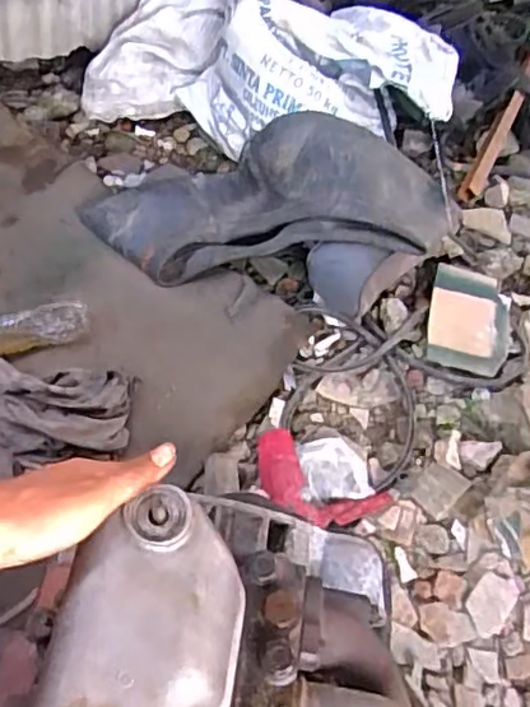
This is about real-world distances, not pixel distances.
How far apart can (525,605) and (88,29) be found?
1543 millimetres

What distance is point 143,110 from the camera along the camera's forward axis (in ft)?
5.419

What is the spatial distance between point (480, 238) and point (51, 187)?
922mm

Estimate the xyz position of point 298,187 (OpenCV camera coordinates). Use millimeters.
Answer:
(67, -331, 1411)

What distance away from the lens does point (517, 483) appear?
1203mm

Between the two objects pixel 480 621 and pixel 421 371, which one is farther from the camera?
pixel 421 371

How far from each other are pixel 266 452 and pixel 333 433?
0.404 ft

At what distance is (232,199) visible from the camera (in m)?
1.489

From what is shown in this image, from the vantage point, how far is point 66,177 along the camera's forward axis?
4.890ft

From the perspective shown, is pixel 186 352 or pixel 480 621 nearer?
pixel 480 621

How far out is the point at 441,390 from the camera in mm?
1341

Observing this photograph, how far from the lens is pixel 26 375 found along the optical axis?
48.07 inches

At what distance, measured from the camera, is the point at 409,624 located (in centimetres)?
111.4

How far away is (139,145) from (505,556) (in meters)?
1.158

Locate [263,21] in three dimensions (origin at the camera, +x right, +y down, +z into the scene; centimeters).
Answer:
(-0.3, -67.1, 139.4)

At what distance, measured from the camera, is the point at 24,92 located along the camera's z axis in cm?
169.9

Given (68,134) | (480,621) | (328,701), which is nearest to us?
(328,701)

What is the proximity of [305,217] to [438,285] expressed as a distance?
0.309m

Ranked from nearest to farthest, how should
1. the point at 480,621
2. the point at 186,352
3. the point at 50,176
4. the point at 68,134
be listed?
1. the point at 480,621
2. the point at 186,352
3. the point at 50,176
4. the point at 68,134

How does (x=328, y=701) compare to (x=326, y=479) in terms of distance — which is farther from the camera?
(x=326, y=479)

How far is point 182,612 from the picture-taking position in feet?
1.388

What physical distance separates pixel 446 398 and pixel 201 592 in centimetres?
97.4

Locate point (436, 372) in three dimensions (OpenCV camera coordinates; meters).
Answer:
(0.316, 0.032, 1.359)
